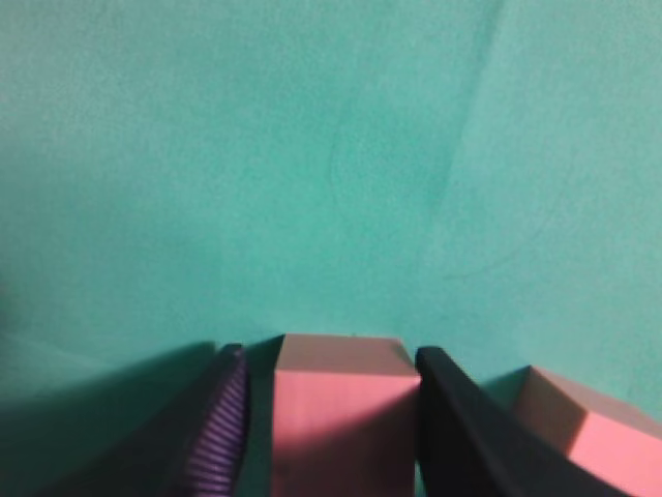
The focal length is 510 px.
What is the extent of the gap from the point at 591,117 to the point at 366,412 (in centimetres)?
9.1

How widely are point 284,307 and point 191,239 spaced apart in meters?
0.030

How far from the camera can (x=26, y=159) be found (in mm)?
129

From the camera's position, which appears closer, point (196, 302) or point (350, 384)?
point (350, 384)

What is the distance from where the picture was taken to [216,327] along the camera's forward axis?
13.2 cm

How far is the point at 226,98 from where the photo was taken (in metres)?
0.128

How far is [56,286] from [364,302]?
0.260 ft

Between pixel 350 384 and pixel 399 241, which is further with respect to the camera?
pixel 399 241

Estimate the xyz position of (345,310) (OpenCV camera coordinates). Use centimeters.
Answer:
(0.3, 2.1, 13.2)

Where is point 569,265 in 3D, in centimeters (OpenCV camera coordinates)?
(6.0, 0.9, 13.1)

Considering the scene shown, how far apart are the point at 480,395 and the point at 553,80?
81mm

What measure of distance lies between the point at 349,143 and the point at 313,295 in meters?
0.040

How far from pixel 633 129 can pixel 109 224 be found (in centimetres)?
13.4

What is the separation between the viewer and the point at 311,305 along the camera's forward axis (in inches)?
5.18

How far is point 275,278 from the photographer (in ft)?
0.430

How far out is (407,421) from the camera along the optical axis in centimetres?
10.0

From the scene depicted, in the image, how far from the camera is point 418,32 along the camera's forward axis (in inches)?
5.03

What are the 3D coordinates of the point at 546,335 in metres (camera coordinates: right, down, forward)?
(0.055, 0.027, 0.132)

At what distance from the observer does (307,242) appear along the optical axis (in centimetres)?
13.0

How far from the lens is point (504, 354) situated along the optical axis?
0.132 meters
